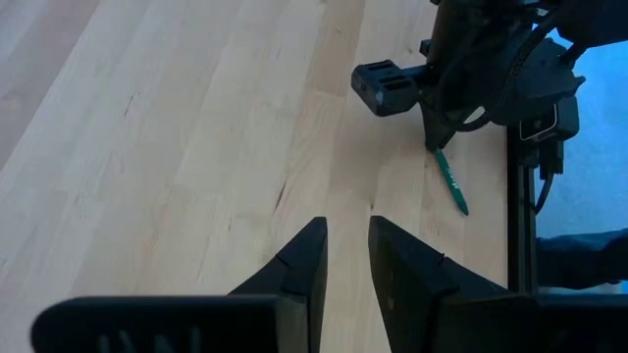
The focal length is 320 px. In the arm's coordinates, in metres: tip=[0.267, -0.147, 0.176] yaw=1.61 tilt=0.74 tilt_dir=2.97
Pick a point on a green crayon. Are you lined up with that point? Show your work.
Green crayon: at (451, 181)
Where the gripper would land if lowered straight down: (290, 276)
Error right in the image ≈ 0.164 m
Error up in the image ≈ 0.095 m
Image right, in the arm's axes = (cos(yaw), sin(yaw)) = (cos(1.61), sin(1.61)) = (-0.039, 0.999)
Image up, in the arm's axes = (-sin(yaw), cos(yaw)) = (-0.999, -0.039)
Move = error right × image right + error up × image up = 0.164 × (-0.039, 0.999) + 0.095 × (-0.999, -0.039) = (-0.101, 0.160) m
New position = tip + move = (0.267, -0.147) + (-0.101, 0.160) = (0.166, 0.013) m
Distance to move = √((-0.101)² + 0.160²) = 0.189 m
Lined up (within 0.02 m)? 0.189 ≥ 0.02, so no
